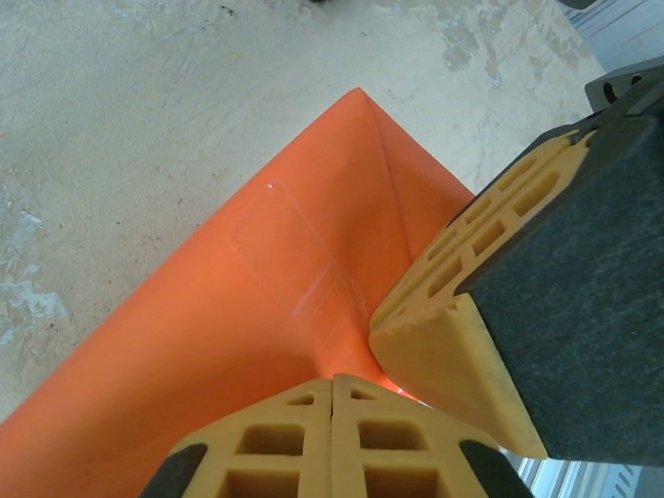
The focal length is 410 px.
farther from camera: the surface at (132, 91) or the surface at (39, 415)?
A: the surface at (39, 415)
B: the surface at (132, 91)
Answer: B
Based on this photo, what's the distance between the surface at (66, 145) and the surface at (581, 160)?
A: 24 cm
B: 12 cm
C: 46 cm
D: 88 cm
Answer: A
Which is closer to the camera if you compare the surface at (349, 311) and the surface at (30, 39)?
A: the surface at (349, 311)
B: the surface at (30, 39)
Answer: A
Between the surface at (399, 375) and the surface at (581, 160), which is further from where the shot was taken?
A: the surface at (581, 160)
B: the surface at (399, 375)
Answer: B
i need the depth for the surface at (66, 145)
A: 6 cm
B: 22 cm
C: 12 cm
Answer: B
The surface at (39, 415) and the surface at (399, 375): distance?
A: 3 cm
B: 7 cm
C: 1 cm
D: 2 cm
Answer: B
